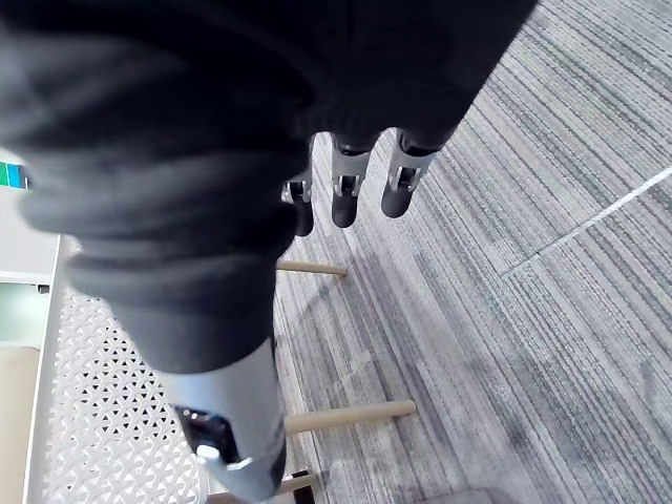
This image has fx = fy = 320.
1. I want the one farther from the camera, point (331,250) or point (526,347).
point (331,250)
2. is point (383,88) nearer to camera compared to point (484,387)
yes
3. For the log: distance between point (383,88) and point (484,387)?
53.6 centimetres
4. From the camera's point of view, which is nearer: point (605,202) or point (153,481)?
point (153,481)
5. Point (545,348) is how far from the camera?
43.9 centimetres
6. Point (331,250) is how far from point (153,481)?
60.2 centimetres
